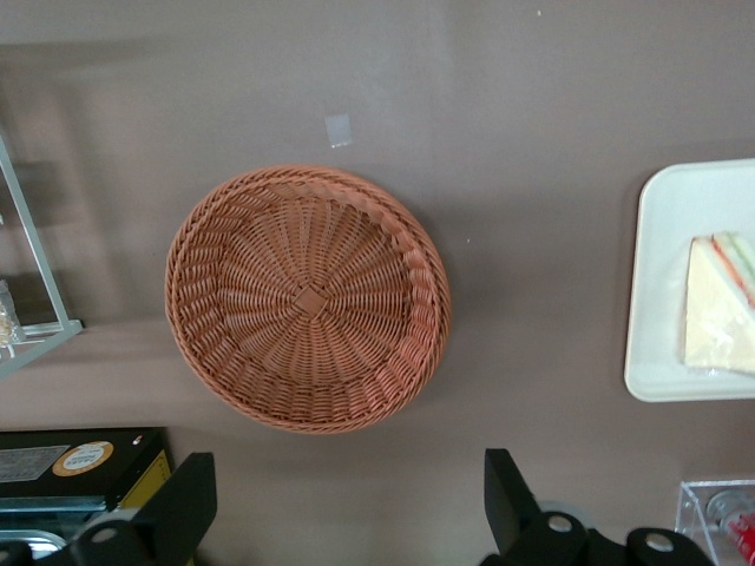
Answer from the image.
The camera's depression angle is 72°.
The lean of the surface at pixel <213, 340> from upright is 30°.
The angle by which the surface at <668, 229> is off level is 1°.
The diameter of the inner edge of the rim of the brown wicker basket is 11 inches.
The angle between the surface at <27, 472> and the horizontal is 89°.
